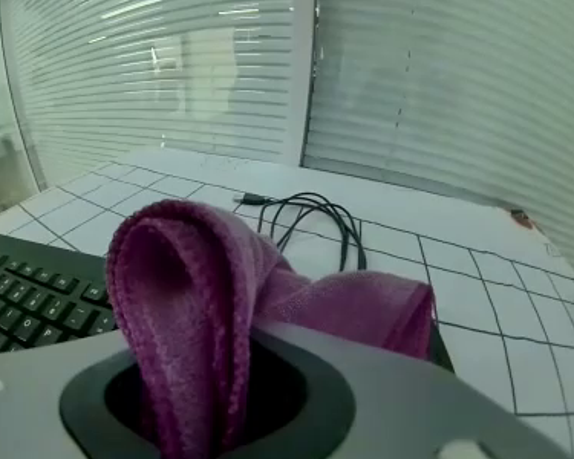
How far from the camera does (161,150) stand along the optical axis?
1.305 ft

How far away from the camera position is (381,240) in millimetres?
252

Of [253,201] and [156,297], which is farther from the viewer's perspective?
[253,201]

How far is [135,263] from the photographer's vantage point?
5.9cm

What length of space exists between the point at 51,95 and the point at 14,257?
0.740m

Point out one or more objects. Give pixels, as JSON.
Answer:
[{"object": "purple cloth", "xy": [187, 319]}]

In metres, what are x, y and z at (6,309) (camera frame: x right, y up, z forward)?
(-0.169, -0.061, 0.075)

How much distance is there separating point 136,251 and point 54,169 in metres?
1.003

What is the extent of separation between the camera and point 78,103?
40.9cm

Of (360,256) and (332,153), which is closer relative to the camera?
(360,256)

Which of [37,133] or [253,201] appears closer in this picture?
[253,201]

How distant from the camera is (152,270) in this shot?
0.201 ft

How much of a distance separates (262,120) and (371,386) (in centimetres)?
41.2

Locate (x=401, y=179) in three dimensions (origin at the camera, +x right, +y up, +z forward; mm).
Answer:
(215, 86, 429)

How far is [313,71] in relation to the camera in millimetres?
333

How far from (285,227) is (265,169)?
0.529 feet

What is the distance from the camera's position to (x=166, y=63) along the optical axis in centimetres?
34.7

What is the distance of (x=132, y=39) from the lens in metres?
0.315
